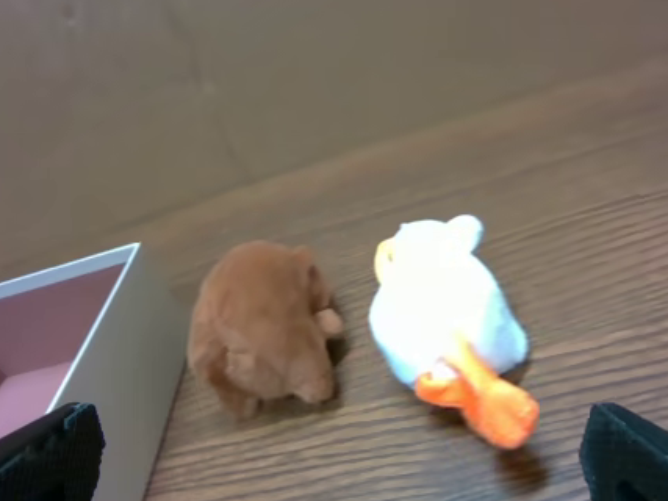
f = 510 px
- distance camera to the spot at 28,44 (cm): 53
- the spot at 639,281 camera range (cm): 31
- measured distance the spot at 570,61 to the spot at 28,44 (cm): 59
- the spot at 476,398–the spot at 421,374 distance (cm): 3
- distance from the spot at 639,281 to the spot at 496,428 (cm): 15
